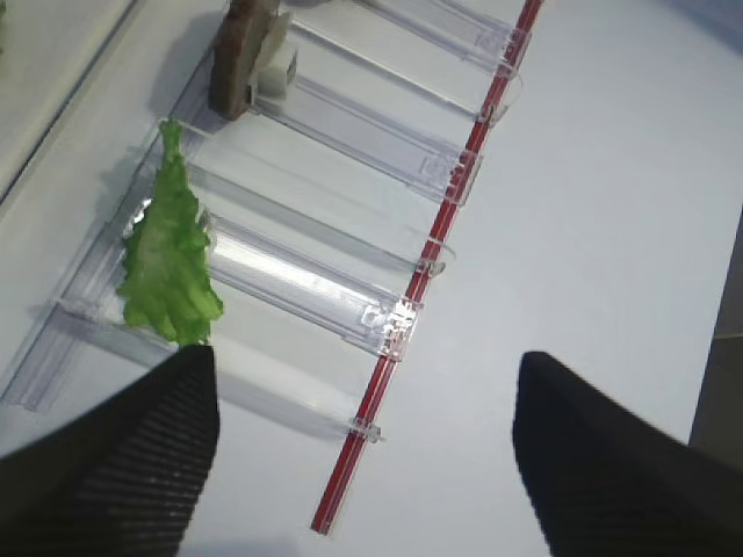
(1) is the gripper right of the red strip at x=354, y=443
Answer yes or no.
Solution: yes
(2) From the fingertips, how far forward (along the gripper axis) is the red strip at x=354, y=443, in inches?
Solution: 6 in ahead.
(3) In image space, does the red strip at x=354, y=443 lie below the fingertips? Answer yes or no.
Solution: Yes.
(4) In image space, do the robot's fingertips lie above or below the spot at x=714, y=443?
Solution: In the picture, the robot's fingertips are above the spot at x=714, y=443.
